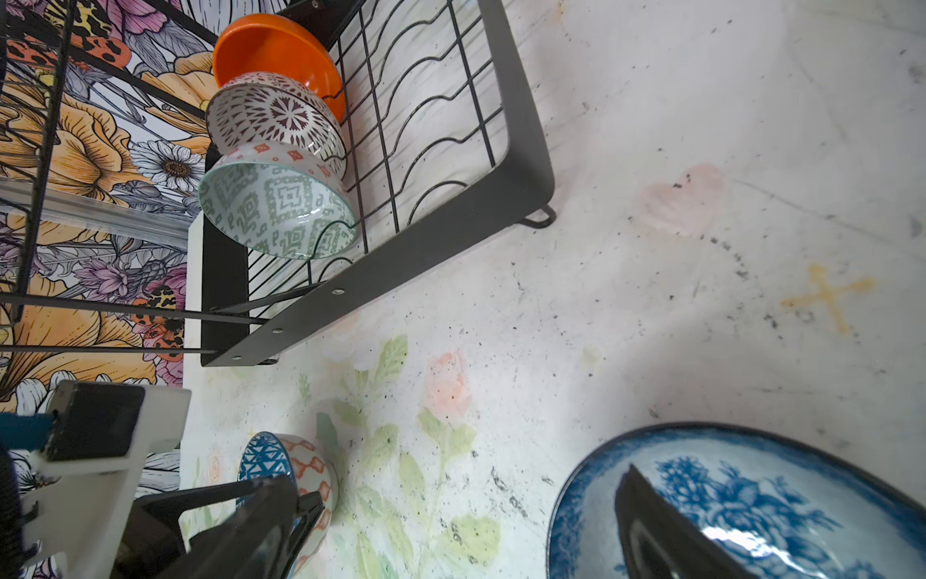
Question: If the white patterned bowl at x=271, y=194 were slid to the blue-white floral bowl at x=802, y=515, which way would it move in the image, down or up?
Answer: Down

Question: Compared with the blue-white floral bowl at x=802, y=515, is the white patterned bowl at x=271, y=194 further right or left in the photo?
Answer: Left

Question: Against the blue-white floral bowl at x=802, y=515, is the orange bowl at x=265, y=43 farther from or nearer to the camera? Reply farther or closer.
Answer: Farther

Question: Must the gripper travel right to line up horizontally with the orange bowl at x=265, y=43, which stays where it is? Answer yes or no.
Answer: No

Question: quick one: in the image, would the orange bowl at x=265, y=43 go down or up to get to the blue-white floral bowl at x=802, y=515?
Answer: Down

Question: quick depth q: does the white patterned bowl at x=271, y=194 need to go farther from the cam or closer to the cam to get to the blue-white floral bowl at x=802, y=515?
Answer: Closer

